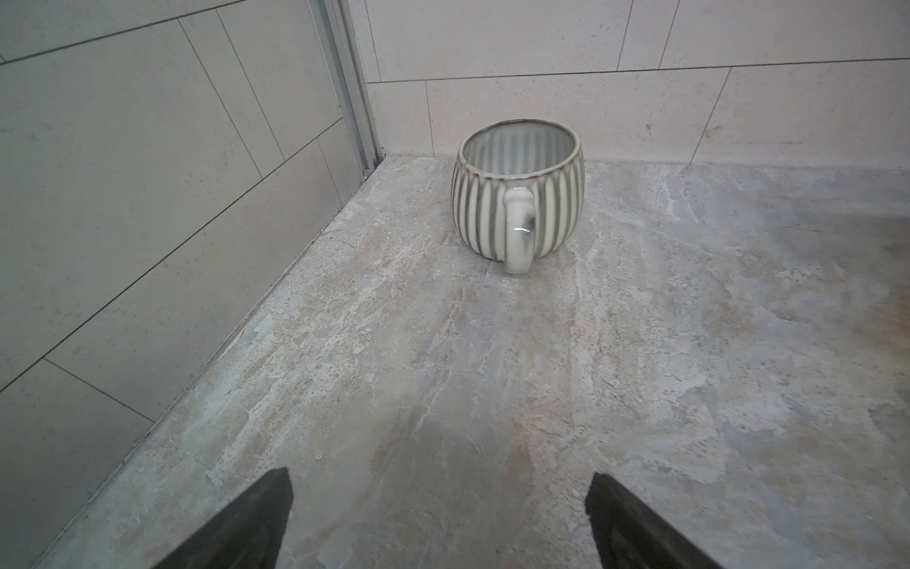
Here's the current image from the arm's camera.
What's the grasp width for the grey ribbed mug?
(A) 23.1 inches (B) 12.5 inches (C) 6.7 inches (D) 3.6 inches
(D)
Say the depth of the grey ribbed mug.
(A) 4.8 inches (B) 10.3 inches
(B)
